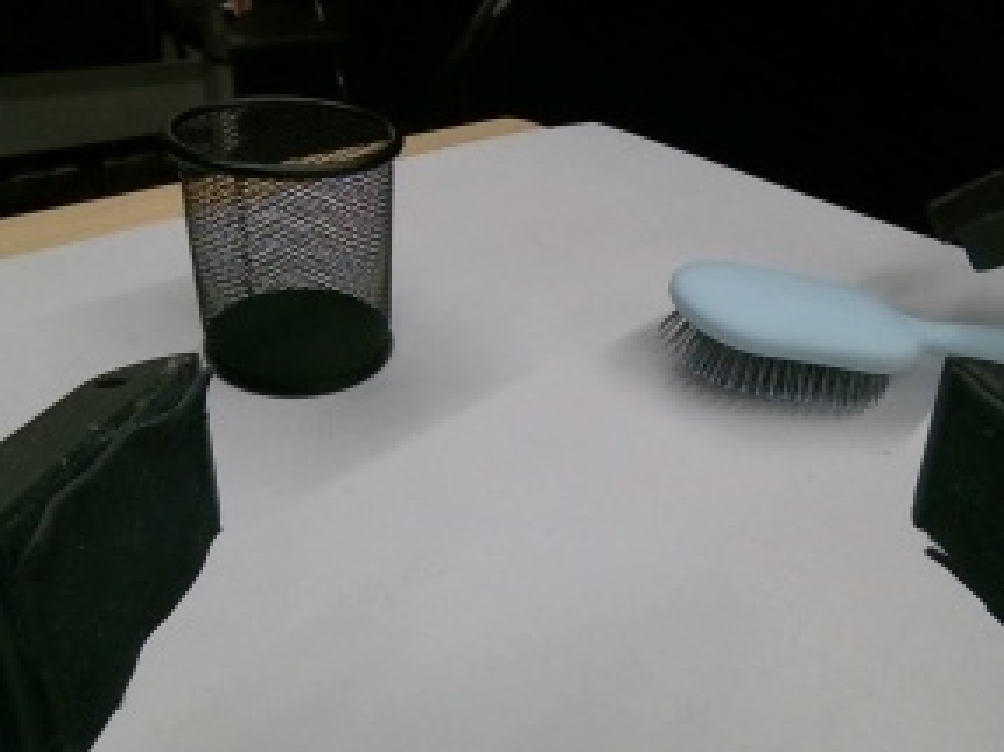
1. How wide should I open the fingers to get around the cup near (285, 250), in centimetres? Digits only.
8
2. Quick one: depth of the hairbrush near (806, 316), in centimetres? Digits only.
34
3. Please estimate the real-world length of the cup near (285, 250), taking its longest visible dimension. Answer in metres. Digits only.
0.13
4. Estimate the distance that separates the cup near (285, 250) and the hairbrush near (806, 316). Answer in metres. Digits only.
0.22
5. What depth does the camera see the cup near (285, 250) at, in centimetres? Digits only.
28
